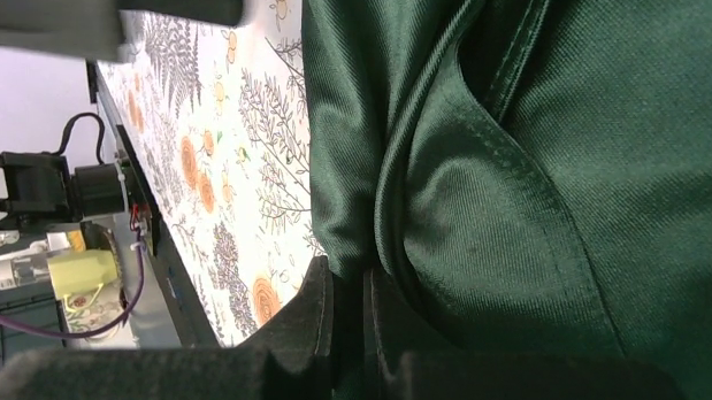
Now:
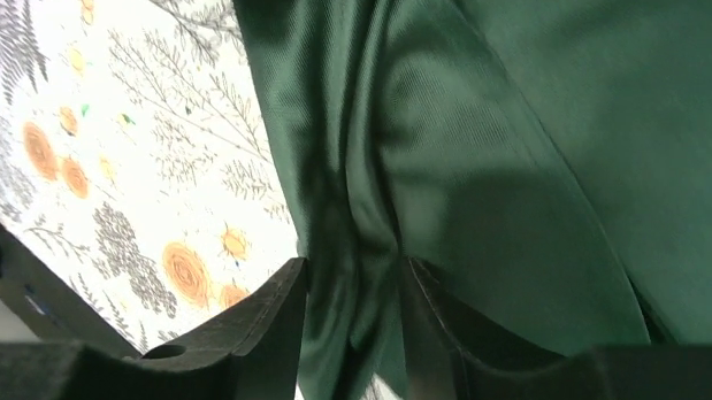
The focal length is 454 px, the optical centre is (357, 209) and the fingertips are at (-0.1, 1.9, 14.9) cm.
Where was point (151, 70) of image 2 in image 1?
[266, 114]
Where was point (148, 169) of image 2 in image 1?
[254, 204]
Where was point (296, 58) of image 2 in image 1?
[357, 127]
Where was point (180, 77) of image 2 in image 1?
[285, 126]
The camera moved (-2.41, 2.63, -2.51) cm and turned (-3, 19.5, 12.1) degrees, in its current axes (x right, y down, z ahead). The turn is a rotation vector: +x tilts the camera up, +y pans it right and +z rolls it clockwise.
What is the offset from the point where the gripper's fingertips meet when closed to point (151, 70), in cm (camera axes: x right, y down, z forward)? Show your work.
Same point in image 1: (266, 114)
Lens distortion: small
Corrected for the turn = (266, 114) rotated by (3, -19.5, -12.1) degrees = (59, 115)
Shift in x = 59 − 151 = -92 px
Pixels from centre = 59 − 357 = -298 px
Depth = (focal length × move right − pixels from centre × move ahead) / shift = (454 × (-2.41) − (-298) × (-2.51)) / (-92) = (-1094.14 − 747.98) / (-92) = -1842.12 / (-92) = 20.0 cm
Right of the camera = (x − centre x) × depth / focal length = (151 − 357) × 20.0 / 454 = -9.1 cm
Down from the camera = (y − centre y) × depth / focal length = (70 − 209) × 20.0 / 454 = -6.1 cm
From the fingertips = (right, down, depth) − fingertips = (-9.1, -6.1, 20.0) − (-0.1, 1.9, 14.9) = (-9.0, -8.0, 5.1) cm
Is that point where the fingertips would close? no
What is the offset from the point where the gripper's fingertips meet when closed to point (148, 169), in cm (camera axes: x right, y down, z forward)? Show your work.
Same point in image 1: (254, 204)
Lens distortion: small
Corrected for the turn = (254, 204) rotated by (3, -19.5, -12.1) degrees = (70, 221)
Shift in x = 70 − 148 = -78 px
Pixels from centre = 70 − 357 = -287 px
Depth = (focal length × move right − pixels from centre × move ahead) / shift = (454 × (-2.41) − (-287) × (-2.51)) / (-78) = (-1094.14 − 720.37) / (-78) = -1814.51 / (-78) = 23.3 cm
Right of the camera = (x − centre x) × depth / focal length = (148 − 357) × 23.3 / 454 = -10.7 cm
Down from the camera = (y − centre y) × depth / focal length = (169 − 209) × 23.3 / 454 = -2.1 cm
From the fingertips = (right, down, depth) − fingertips = (-10.7, -2.1, 23.3) − (-0.1, 1.9, 14.9) = (-10.6, -4.0, 8.4) cm
Is that point where the fingertips would close? no
